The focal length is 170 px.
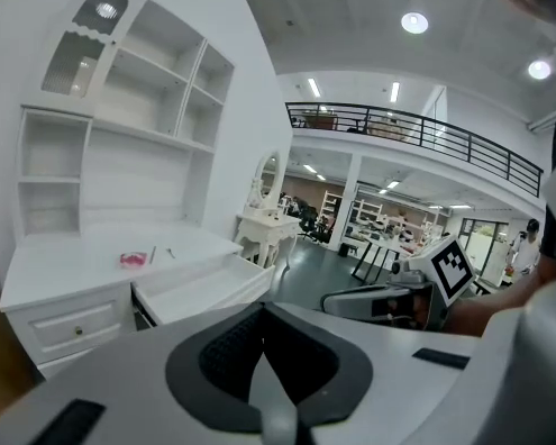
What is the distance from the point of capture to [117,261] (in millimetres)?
444

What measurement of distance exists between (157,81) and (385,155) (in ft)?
14.533

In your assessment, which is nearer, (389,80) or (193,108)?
(193,108)

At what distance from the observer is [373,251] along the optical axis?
3804mm

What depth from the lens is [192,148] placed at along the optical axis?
95.4cm

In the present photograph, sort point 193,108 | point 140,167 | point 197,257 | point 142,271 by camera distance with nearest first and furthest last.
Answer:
point 142,271 < point 197,257 < point 140,167 < point 193,108

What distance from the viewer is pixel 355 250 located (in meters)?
3.968

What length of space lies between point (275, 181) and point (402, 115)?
420.0 cm

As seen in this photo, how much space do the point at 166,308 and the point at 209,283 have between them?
0.827ft

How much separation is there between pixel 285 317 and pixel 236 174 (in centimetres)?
167.6

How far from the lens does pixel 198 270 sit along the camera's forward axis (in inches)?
28.69

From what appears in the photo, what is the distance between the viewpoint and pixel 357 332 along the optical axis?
6.5 cm

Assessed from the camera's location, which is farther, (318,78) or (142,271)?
(318,78)

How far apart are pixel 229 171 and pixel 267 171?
834 millimetres

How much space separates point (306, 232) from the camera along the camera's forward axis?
4699mm

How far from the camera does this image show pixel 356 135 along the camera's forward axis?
374.1 centimetres

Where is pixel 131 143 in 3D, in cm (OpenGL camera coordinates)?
(-81.1, 45.0, -70.2)

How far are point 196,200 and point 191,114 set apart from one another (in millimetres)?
618

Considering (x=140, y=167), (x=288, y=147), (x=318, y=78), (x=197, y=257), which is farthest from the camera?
(x=318, y=78)

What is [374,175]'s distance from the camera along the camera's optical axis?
5.136 metres

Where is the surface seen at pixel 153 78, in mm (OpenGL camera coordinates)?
(-637, 769, -586)

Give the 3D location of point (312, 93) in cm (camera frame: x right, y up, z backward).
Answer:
(120.7, 413.9, -470.5)

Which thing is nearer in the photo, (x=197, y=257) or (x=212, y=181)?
(x=197, y=257)
